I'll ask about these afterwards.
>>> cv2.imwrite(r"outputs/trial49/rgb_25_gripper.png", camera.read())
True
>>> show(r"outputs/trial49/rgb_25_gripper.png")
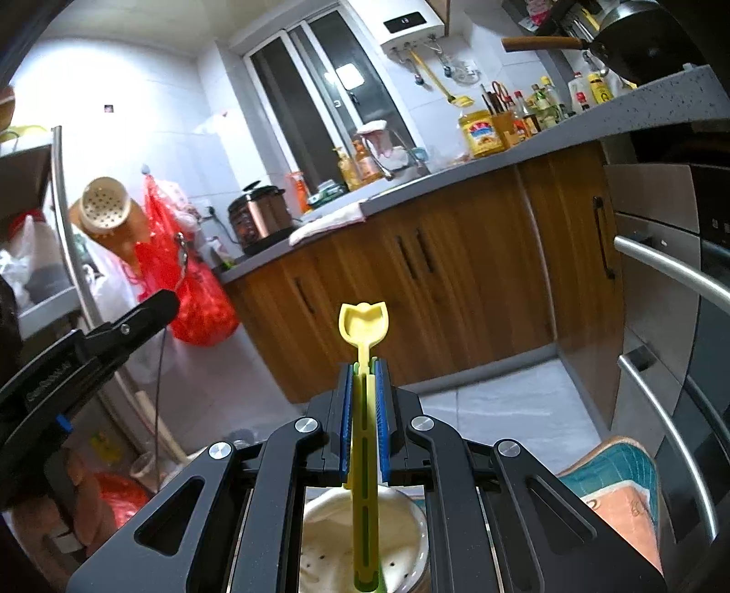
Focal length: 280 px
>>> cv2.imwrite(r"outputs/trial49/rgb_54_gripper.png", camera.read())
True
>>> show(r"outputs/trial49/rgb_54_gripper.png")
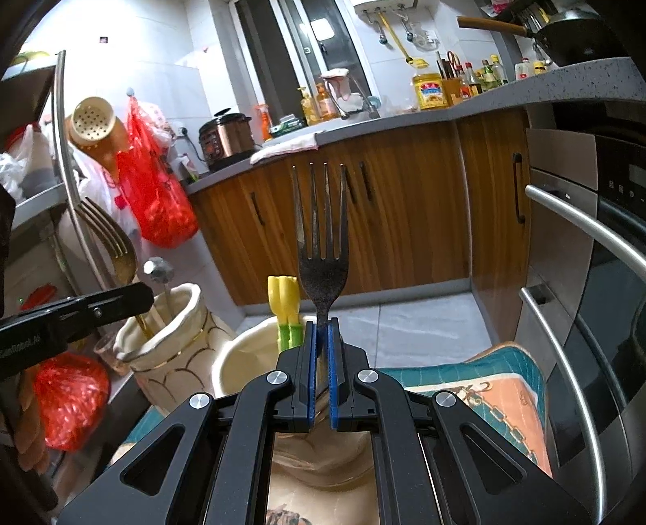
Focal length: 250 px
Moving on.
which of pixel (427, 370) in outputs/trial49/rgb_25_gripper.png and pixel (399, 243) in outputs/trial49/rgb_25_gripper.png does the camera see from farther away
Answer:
pixel (427, 370) in outputs/trial49/rgb_25_gripper.png
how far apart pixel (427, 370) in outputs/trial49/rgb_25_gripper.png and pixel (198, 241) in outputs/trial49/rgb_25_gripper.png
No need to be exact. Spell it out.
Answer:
thirty-nine inches
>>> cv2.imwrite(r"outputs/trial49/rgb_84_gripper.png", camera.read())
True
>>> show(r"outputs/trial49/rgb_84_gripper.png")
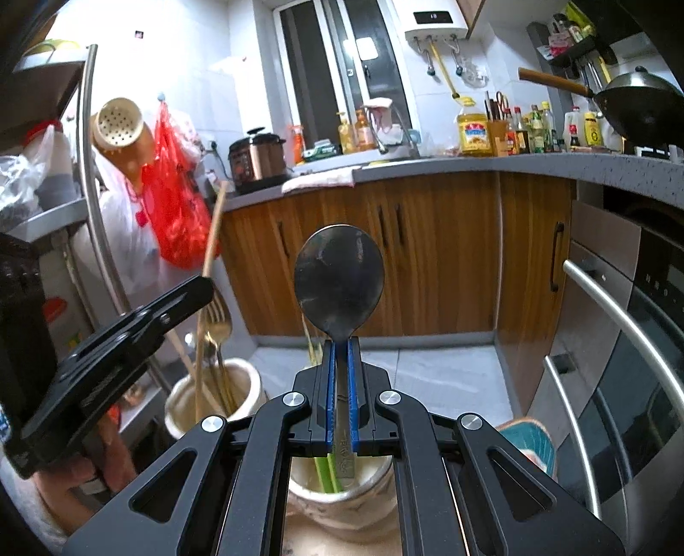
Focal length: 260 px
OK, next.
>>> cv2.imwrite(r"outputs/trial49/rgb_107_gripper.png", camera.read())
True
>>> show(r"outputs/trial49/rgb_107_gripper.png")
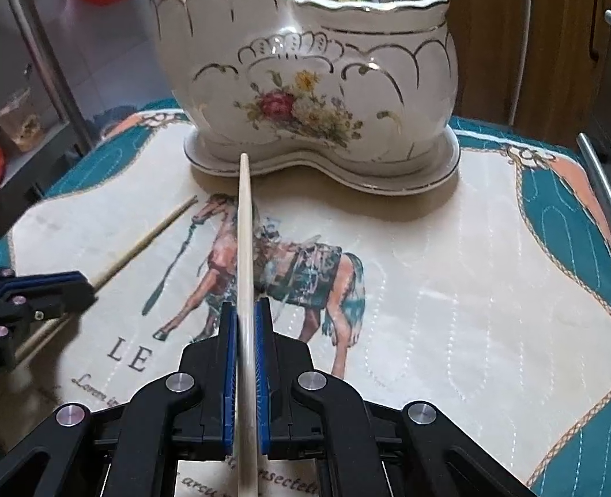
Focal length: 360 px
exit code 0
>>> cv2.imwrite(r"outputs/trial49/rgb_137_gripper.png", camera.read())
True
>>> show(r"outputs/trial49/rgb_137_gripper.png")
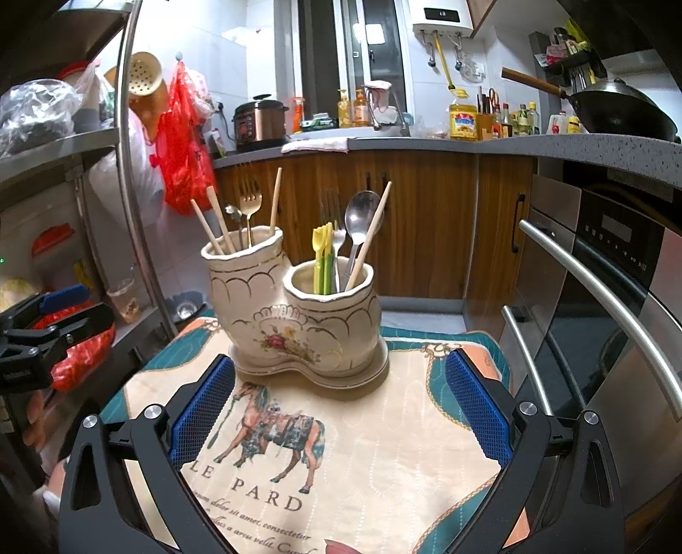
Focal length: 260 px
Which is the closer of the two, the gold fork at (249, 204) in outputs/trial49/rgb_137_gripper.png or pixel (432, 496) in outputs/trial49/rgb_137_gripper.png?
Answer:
pixel (432, 496) in outputs/trial49/rgb_137_gripper.png
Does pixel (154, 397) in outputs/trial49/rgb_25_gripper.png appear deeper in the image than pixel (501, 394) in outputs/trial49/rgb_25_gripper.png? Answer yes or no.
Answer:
no
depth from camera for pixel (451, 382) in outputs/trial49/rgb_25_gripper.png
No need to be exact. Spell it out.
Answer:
forty-one inches
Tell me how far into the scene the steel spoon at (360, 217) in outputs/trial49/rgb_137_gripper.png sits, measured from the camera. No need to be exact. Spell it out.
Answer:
ten inches
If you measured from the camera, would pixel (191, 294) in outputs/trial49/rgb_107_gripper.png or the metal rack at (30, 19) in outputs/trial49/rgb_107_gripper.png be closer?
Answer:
pixel (191, 294) in outputs/trial49/rgb_107_gripper.png
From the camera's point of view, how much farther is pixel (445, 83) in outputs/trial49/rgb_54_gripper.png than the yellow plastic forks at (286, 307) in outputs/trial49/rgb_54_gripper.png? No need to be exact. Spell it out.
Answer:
twenty-nine inches
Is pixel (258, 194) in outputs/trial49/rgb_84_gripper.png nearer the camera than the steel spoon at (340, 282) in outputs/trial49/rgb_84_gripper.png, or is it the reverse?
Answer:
the steel spoon at (340, 282) in outputs/trial49/rgb_84_gripper.png
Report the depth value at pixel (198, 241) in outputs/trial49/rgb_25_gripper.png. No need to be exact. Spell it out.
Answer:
thirty-five inches
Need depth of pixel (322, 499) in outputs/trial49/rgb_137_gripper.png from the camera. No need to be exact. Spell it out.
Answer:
six inches
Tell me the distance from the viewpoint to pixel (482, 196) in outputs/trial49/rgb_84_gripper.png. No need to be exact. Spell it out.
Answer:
thirty-one inches
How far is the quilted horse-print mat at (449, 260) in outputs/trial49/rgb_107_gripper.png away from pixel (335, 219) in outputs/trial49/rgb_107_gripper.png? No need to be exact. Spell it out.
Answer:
three inches
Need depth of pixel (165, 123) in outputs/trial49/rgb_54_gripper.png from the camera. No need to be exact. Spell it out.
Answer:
thirty-one inches
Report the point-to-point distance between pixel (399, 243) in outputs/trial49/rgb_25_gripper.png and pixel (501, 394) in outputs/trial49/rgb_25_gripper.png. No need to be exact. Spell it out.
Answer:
twenty-six inches
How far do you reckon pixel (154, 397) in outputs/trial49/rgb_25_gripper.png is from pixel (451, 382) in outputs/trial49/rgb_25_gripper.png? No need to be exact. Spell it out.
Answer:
forty-two inches
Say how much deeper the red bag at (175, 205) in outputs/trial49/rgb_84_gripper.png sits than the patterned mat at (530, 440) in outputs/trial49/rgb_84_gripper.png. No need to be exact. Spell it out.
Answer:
twenty-two inches
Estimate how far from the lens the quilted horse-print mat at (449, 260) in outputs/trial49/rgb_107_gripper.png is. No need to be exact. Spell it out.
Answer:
seven inches
